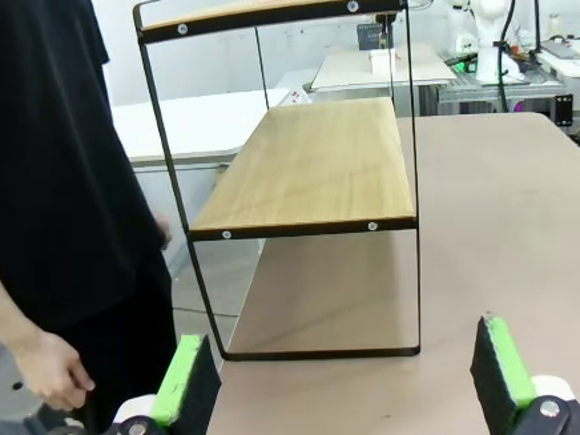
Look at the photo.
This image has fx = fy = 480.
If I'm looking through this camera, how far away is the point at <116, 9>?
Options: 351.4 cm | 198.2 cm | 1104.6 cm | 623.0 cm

198.2 cm

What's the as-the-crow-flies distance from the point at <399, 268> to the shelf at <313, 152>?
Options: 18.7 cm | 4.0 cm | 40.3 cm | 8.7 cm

18.7 cm

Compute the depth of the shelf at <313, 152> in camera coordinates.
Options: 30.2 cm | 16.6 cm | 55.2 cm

55.2 cm

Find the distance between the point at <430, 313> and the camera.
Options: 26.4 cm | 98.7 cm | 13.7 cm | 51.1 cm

51.1 cm

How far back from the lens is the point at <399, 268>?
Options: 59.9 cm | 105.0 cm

59.9 cm

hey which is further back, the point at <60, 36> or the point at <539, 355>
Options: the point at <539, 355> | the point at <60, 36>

the point at <60, 36>

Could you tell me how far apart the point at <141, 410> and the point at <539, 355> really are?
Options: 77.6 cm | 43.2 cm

43.2 cm

